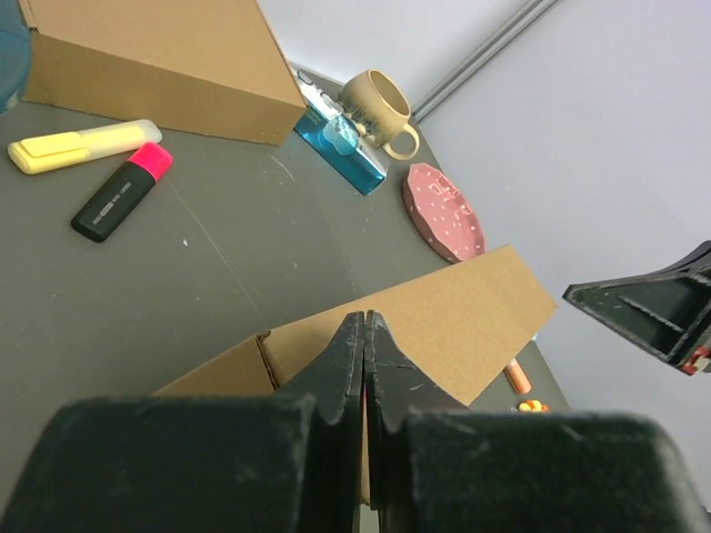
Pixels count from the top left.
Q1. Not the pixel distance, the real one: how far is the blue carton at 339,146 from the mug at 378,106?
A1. It comes to 3.0 inches.

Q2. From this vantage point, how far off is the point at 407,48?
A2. 30.0 inches.

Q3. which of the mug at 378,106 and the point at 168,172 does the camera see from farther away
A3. I'd go with the mug at 378,106.

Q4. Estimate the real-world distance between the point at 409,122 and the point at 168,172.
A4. 23.6 inches or so.

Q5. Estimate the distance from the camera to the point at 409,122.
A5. Its depth is about 34.5 inches.

